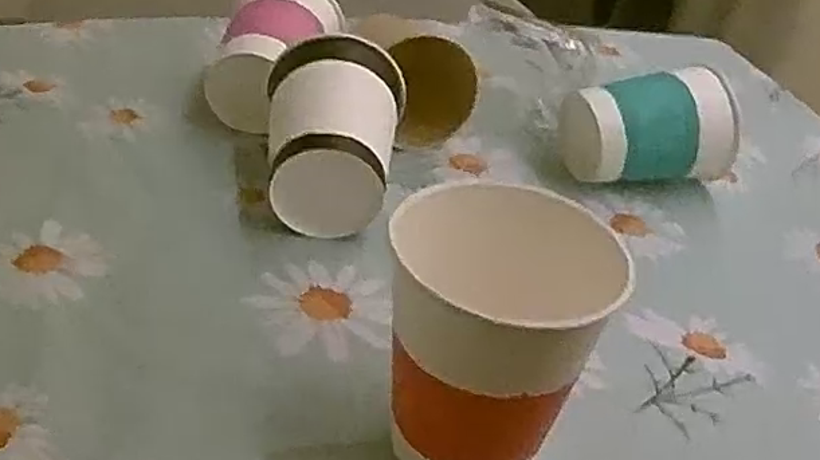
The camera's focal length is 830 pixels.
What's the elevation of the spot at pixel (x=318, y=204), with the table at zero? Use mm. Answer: 20 mm
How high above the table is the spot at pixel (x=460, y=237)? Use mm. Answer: 82 mm
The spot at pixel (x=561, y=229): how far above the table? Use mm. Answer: 85 mm
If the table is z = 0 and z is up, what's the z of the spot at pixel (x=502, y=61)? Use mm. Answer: 46 mm
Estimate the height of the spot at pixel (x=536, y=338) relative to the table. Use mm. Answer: 84 mm
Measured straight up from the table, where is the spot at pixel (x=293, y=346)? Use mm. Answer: 0 mm
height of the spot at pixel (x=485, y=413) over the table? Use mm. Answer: 47 mm
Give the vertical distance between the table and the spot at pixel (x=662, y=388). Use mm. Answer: 0 mm
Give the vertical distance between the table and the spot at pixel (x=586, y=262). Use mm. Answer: 84 mm
